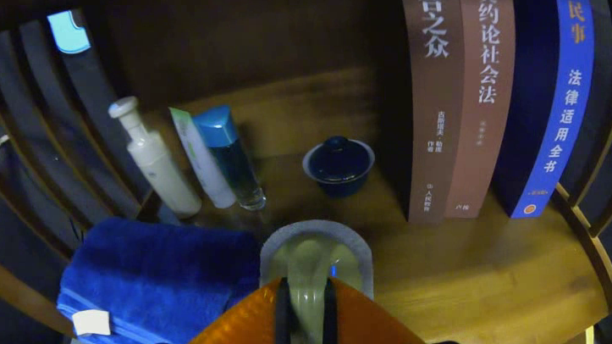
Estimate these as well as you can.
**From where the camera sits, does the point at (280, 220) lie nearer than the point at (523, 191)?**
Nope

